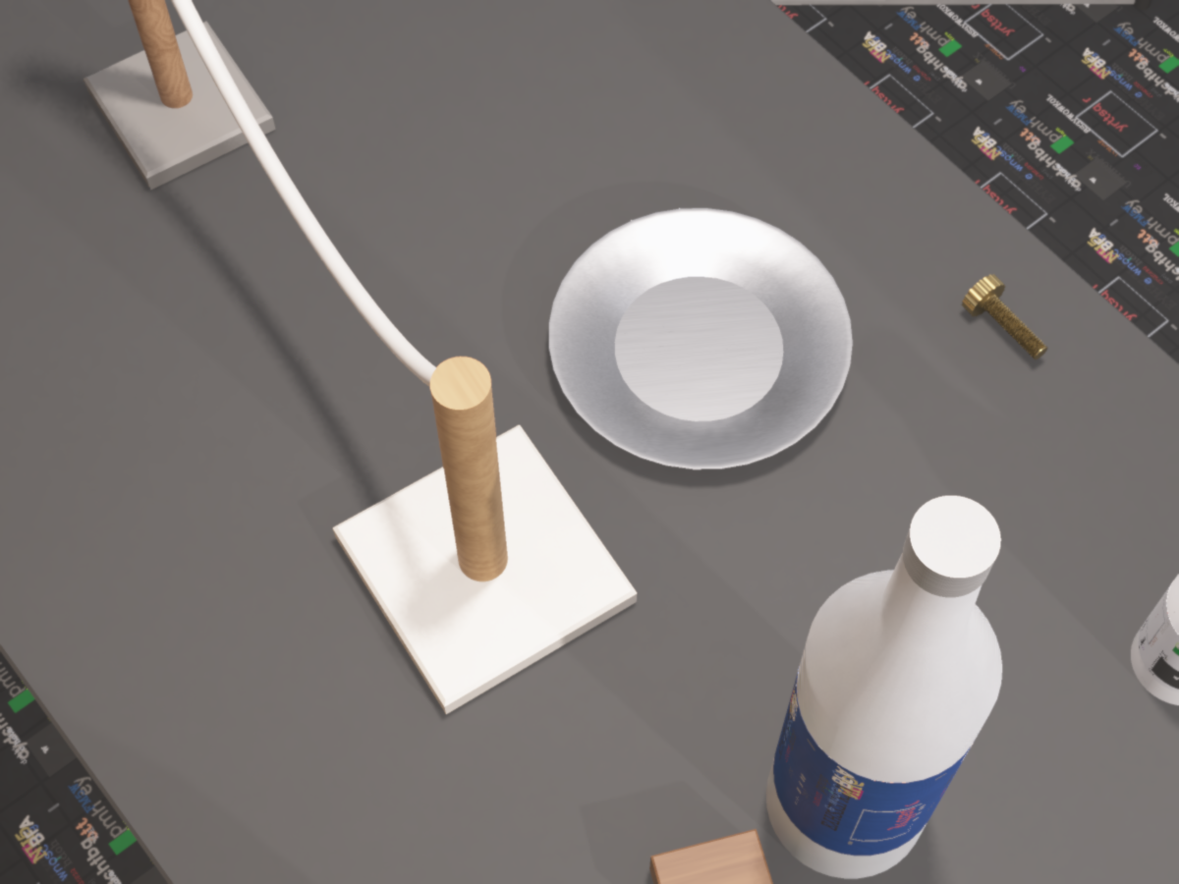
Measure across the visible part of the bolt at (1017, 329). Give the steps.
True size ≈ 5.2 cm
Edges: (974, 286), (1042, 355)
Size in pixels = sqrt((1042 - 974)^2 + (355 - 286)^2) = 97 px
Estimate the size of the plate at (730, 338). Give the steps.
True size ≈ 16.0 cm
Edges: (549, 338), (851, 338)
Size in pixels = 851 - 549 = 302 px
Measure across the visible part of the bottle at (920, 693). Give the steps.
True size ≈ 7.3 cm
Edges: (802, 659), (989, 713)
Size in pixels = sqrt((989 - 802)^2 + (713 - 659)^2) = 195 px
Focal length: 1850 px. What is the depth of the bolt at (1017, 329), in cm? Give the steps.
Depth = focal length * true size / size in pixels = 1850 * 5.2 / 97 = 99.2 cm
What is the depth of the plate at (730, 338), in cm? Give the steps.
Depth = focal length * true size / size in pixels = 1850 * 16.0 / 302 = 98.0 cm
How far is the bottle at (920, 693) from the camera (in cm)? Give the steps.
Depth = focal length * true size / size in pixels = 1850 * 7.3 / 195 = 69.3 cm
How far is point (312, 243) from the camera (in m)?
0.89
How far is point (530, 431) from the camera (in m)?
0.97
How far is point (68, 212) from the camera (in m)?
1.04
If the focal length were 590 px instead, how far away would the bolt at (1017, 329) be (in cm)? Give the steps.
Depth = focal length * true size / size in pixels = 590 * 5.2 / 97 = 31.6 cm
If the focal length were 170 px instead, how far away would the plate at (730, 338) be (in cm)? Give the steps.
Depth = focal length * true size / size in pixels = 170 * 16.0 / 302 = 9.0 cm
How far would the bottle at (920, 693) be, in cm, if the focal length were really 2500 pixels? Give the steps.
Depth = focal length * true size / size in pixels = 2500 * 7.3 / 195 = 93.6 cm
